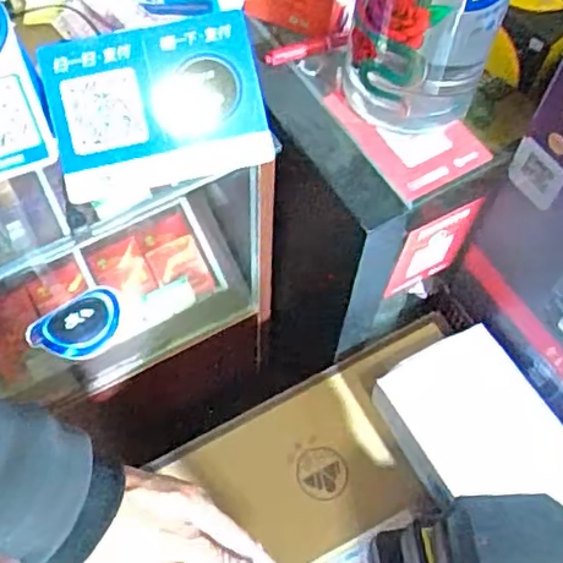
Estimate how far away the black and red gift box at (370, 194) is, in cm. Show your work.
Endpoints: (279, 66), (357, 346)
Real size ≈ 27.2 cm
Apparent size = sqrt((357 - 279)^2 + (346 - 66)^2) = 291 px
Focal length ≈ 710 px
Depth = focal length * real size / apparent size = 710 * 27.2 / 291 = 66.4 cm
